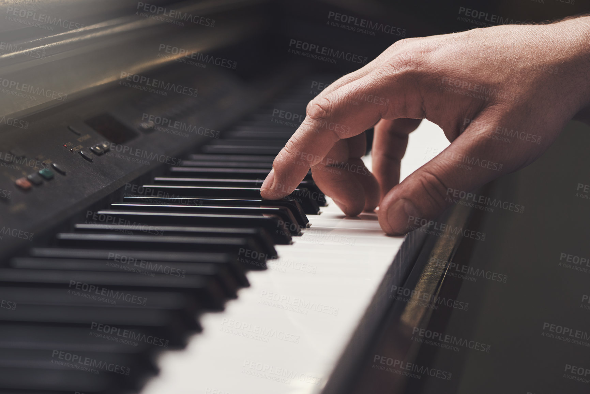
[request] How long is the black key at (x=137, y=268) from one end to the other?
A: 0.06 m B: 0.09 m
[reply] B
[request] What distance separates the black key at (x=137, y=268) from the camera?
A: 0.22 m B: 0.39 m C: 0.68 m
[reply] A
